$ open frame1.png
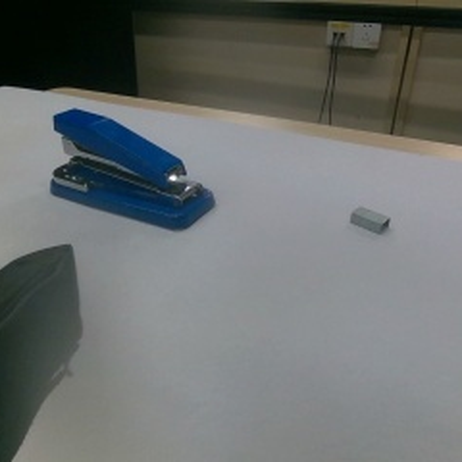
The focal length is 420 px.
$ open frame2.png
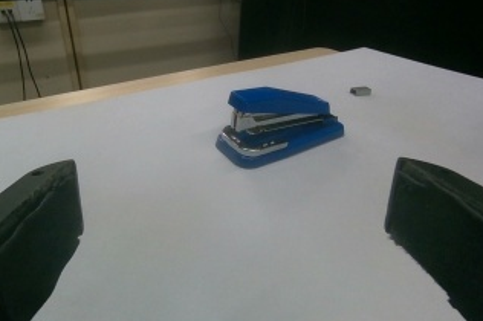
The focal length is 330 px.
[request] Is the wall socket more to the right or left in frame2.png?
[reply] left
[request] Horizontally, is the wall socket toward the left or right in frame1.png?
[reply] right
